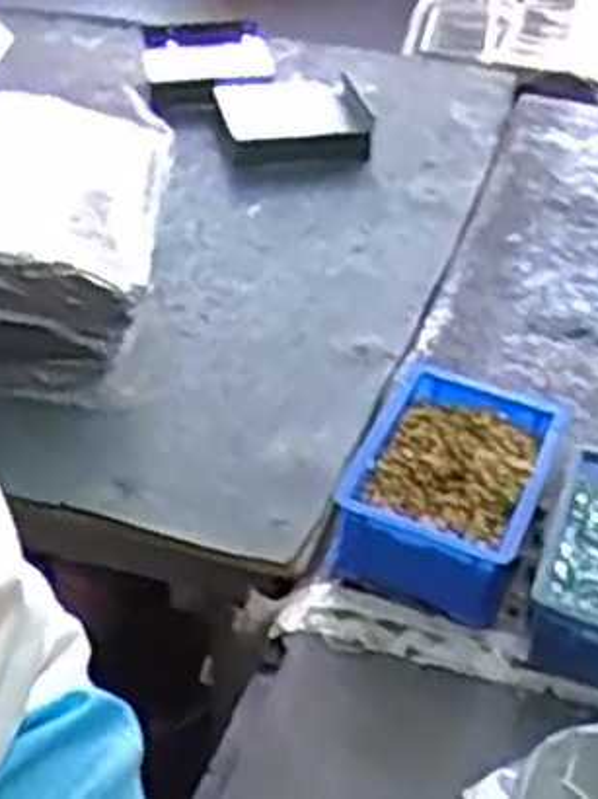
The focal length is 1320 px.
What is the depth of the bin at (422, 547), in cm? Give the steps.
Endpoints: (479, 381), (400, 598)
Real size ≈ 13.2 cm
Size in pixels = √((479 - 400)² + (598 - 381)²) = 231 px
Distance = focal length · real size / size in pixels = 1320 · 13.2 / 231 = 75.4 cm
